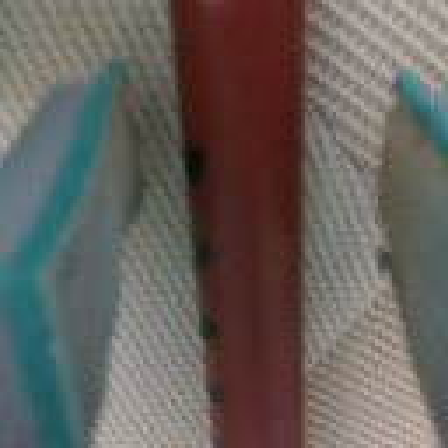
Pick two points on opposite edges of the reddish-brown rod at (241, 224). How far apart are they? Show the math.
Real size ≈ 2.0 cm
Edges: (194, 224), (299, 224)
Apparent size = 299 − 194 = 105 px
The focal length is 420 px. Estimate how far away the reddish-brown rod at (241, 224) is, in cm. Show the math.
Distance from the camera = focal length × real size ÷ apparent size = 420 × 2.0 ÷ 105 = 8.0 cm
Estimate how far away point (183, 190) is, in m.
0.102
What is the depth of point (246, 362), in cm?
8.2
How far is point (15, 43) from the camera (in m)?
0.092
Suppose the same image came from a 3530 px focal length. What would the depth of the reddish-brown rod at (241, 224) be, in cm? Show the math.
Distance from the camera = focal length × real size ÷ apparent size = 3530 × 2.0 ÷ 105 = 67.2 cm
